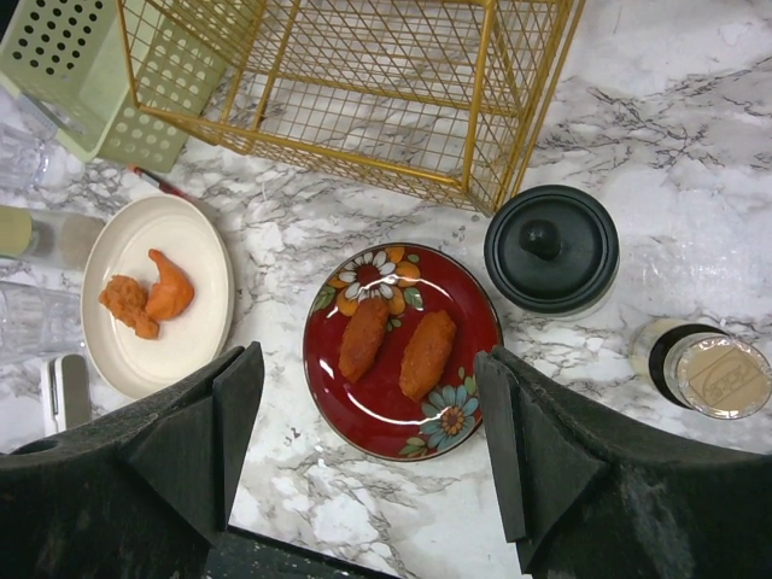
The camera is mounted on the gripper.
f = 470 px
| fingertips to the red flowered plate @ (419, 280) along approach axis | 15.5 centimetres. |
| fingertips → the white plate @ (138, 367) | 41.8 centimetres. |
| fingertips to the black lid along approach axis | 5.8 centimetres. |
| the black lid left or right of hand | Right. |
